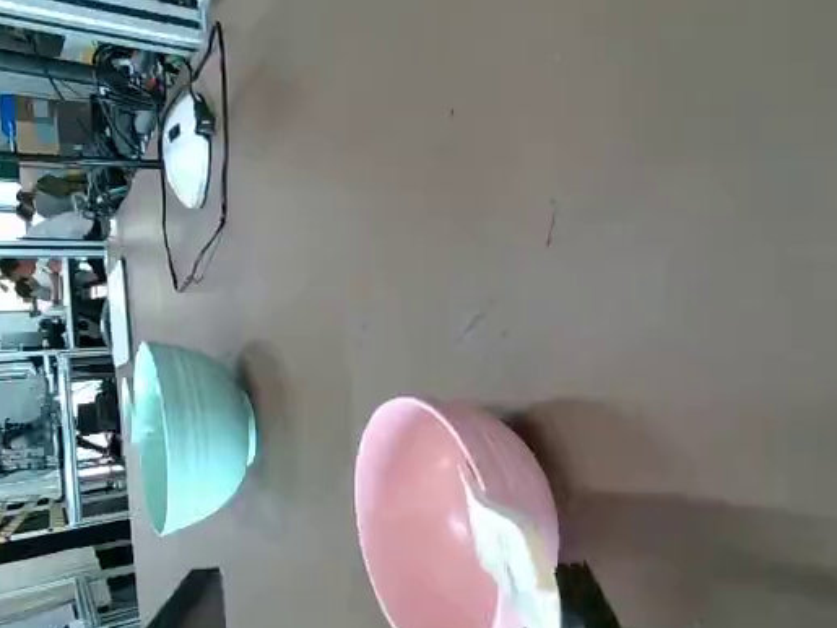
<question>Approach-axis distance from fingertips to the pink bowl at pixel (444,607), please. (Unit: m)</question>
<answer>Looks like 0.133 m.</answer>
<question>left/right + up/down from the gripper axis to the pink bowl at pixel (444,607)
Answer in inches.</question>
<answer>Shift 0.6 in right and 3.2 in down.</answer>
